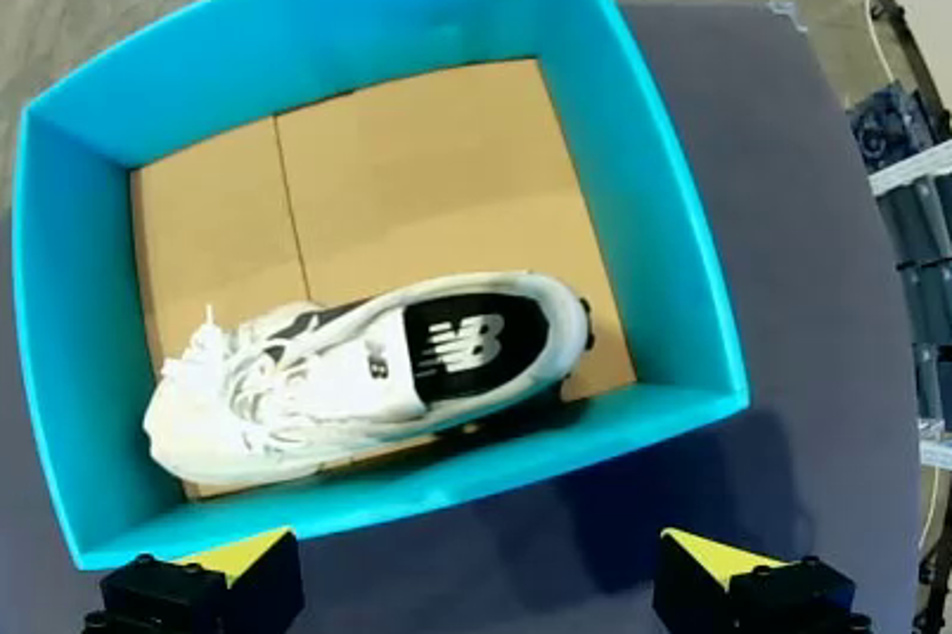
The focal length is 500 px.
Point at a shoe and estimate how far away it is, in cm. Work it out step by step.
Location: (282, 396)
Edges: (356, 303), (378, 445)
Size in the image = sqrt((378 - 356)**2 + (445 - 303)**2) = 144 px
Real size ~ 7.2 cm
Distance = focal length * real size / size in the image = 500 * 7.2 / 144 = 25.0 cm
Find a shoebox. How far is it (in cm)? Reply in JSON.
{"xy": [349, 53], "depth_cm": 29.3}
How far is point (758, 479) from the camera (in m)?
0.355
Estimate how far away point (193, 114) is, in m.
0.294
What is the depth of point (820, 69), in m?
0.366
